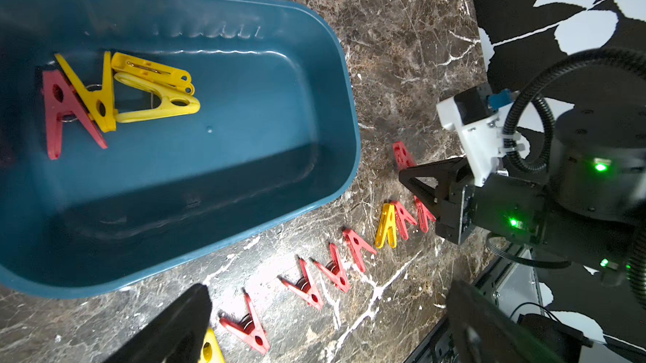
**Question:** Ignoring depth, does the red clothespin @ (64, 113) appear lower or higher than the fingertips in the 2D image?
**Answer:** higher

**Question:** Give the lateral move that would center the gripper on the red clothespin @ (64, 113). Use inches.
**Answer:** 7.2 inches to the left

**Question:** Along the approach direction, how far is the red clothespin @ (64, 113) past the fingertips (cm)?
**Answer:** 10.2 centimeters

